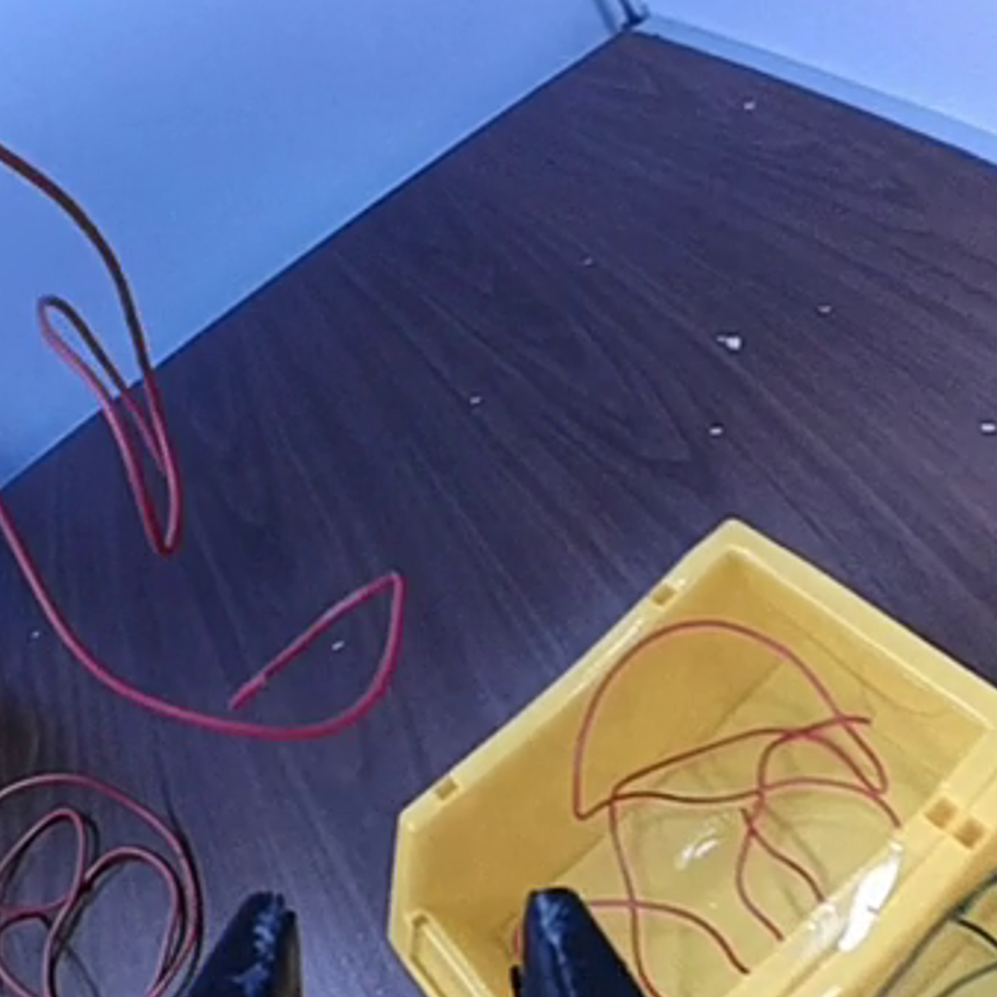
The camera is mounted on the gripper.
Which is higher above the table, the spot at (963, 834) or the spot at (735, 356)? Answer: the spot at (963, 834)
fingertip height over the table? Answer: 23.7 centimeters
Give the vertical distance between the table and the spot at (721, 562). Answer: 7.9 centimeters
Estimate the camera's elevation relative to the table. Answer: 32.6 centimeters
